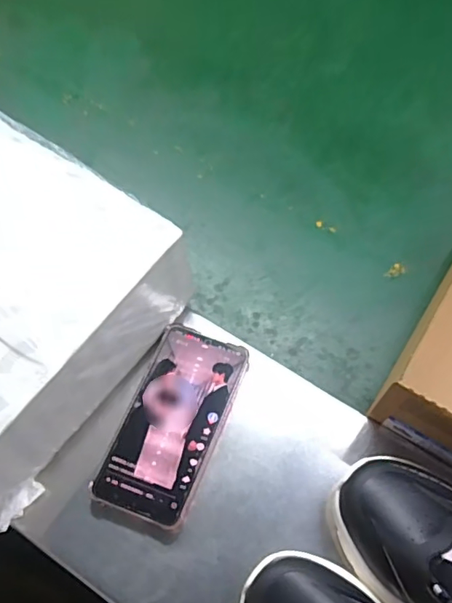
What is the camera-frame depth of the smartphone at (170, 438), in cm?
44.3
